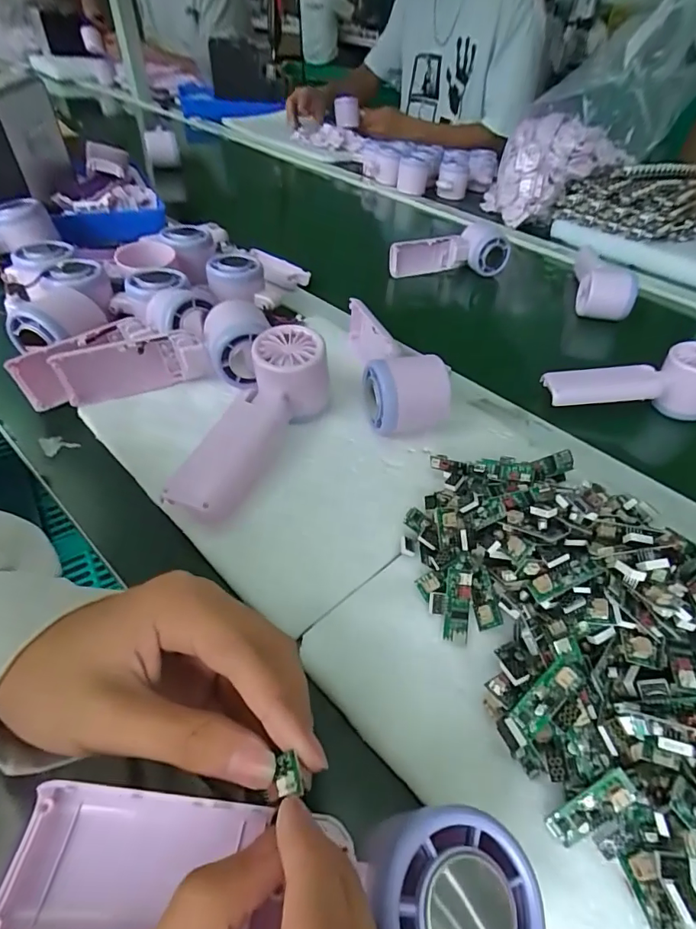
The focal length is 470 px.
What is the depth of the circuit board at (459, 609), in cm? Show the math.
Endpoints: (461, 564), (454, 645)
Actual span ≈ 4.5 cm
Apparent span = √((461 − 454)² + (645 − 564)²) = 81 px
Depth = focal length × actual span / apparent span = 470 × 4.5 / 81 = 26.1 cm
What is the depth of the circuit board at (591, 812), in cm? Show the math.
Endpoints: (554, 838), (631, 782)
Actual span ≈ 4.0 cm
Apparent span = √((631 − 554)² + (838 − 782)²) = 95 px
Depth = focal length × actual span / apparent span = 470 × 4.0 / 95 = 19.8 cm
